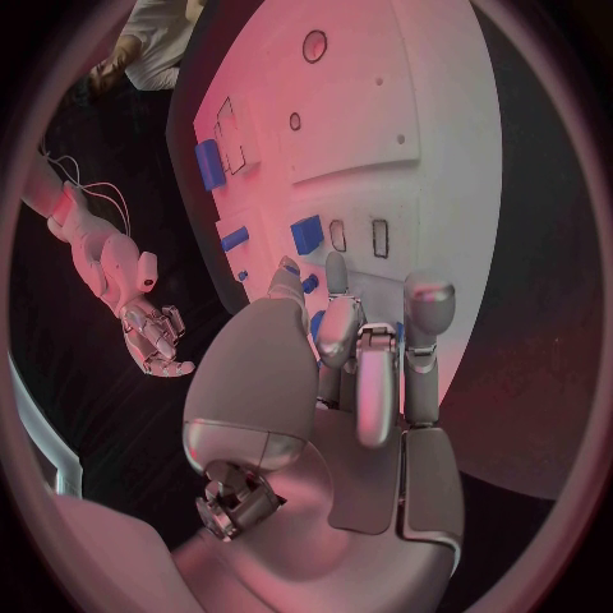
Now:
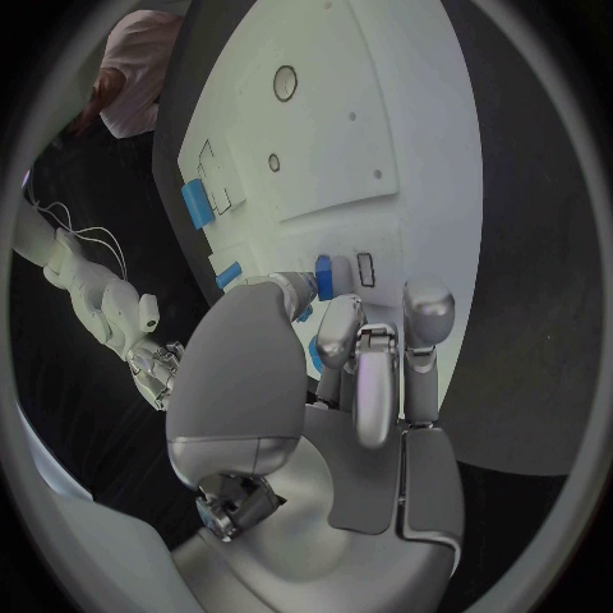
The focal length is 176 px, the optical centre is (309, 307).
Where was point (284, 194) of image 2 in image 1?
[302, 154]
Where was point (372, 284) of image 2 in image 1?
[385, 254]
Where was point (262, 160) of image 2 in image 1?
[283, 118]
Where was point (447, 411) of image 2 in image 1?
[446, 410]
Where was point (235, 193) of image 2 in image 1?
[251, 153]
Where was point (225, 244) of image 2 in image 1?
[234, 208]
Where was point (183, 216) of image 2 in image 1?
[193, 180]
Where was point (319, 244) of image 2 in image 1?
[334, 209]
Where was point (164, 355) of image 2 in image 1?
[157, 317]
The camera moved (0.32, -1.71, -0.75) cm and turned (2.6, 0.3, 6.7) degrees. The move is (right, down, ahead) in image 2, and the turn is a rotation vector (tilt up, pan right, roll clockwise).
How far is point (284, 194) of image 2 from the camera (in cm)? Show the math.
In image 1: (302, 154)
Lens distortion: too large to triangulate
Estimated depth ≈ 13.2 cm
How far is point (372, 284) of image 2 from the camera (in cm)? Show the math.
In image 1: (385, 254)
Lens distortion: too large to triangulate
Estimated depth ≈ 12.7 cm
